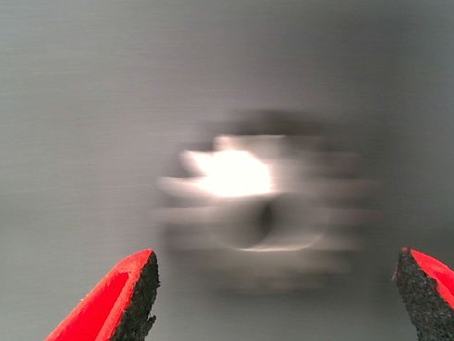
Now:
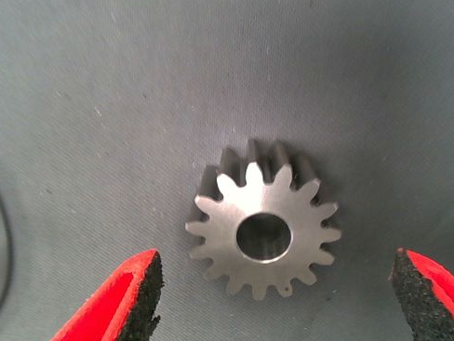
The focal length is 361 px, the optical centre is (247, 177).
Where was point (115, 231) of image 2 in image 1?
[87, 221]
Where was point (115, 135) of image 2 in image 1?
[82, 110]
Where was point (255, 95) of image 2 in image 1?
[244, 63]
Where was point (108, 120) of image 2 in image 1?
[73, 92]
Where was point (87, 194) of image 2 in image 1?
[54, 178]
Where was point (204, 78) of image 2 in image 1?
[183, 42]
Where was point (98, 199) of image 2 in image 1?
[65, 184]
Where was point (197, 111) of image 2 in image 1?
[176, 82]
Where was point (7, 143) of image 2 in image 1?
out of view
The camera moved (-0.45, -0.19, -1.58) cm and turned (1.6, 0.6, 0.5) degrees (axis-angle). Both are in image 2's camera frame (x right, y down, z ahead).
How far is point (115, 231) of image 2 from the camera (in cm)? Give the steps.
Match in image 1: (87, 221)
Lens distortion: small
Without the rotation = (87, 221) rotated by (-1.6, -0.6, -0.5) degrees = (82, 233)
Parallax in x = 82 - 115 = -33 px
Pixels from centre = 82 - 247 = -165 px
Depth = (focal length · move right - pixels from centre · move ahead) / parallax = (361 · (-0.45) - (-165) · (-1.58)) / (-33) = (-162.45 - 260.7) / (-33) = -423.15 / (-33) = 12.8 cm
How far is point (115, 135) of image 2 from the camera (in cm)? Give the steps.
Match in image 1: (82, 110)
Lens distortion: small
Without the rotation = (82, 110) rotated by (-1.6, -0.6, -0.5) degrees = (78, 122)
Parallax in x = 78 - 115 = -37 px
Pixels from centre = 78 - 247 = -169 px
Depth = (focal length · move right - pixels from centre · move ahead) / parallax = (361 · (-0.45) - (-169) · (-1.58)) / (-37) = (-162.45 - 267.02) / (-37) = -429.47 / (-37) = 11.6 cm
